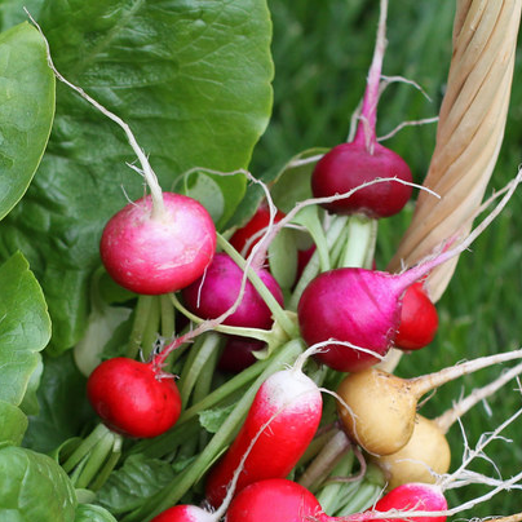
Question: What's the grasp width for the pink and white radish at pixel (269, 434), in cm? Tell me briefly.
Answer: About 1.9 centimetres.

Question: What's the overall length of the pink and white radish at pixel (269, 434), in cm? Tell me briefly.
Answer: Around 4.4 centimetres long.

Question: If I'm looking through this camera, how far away is the pink and white radish at pixel (269, 434), in cm? Answer in a sentence.
Answer: The pink and white radish at pixel (269, 434) sits about 50.8 centimetres away.

